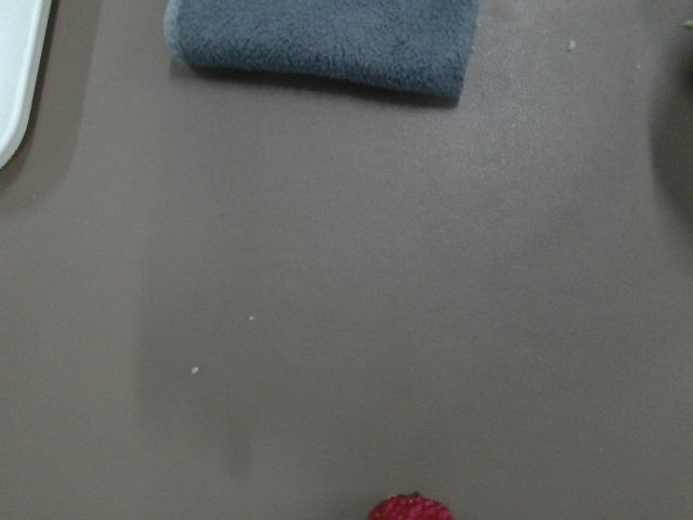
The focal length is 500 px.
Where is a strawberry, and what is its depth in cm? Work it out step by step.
Position in the image: (393, 504)
Opposite edges: (376, 506), (444, 506)
Apparent span = 444 − 376 = 68 px
True span ≈ 2.2 cm
Depth = focal length × true span / apparent span = 500 × 2.2 / 68 = 16.2 cm
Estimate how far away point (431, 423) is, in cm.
18.1
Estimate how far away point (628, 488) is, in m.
0.17
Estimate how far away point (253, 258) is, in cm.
19.8
